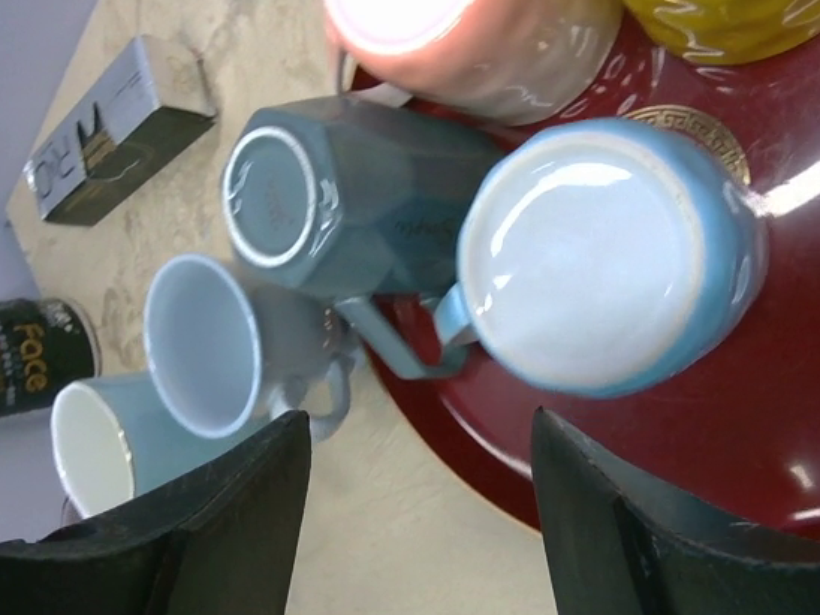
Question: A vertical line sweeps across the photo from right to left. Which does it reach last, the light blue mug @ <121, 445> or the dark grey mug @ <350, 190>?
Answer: The light blue mug.

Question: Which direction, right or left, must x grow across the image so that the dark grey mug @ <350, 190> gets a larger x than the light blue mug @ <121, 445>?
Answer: Right.

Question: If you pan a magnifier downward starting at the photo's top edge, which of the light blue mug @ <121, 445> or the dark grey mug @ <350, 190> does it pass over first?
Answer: The dark grey mug.

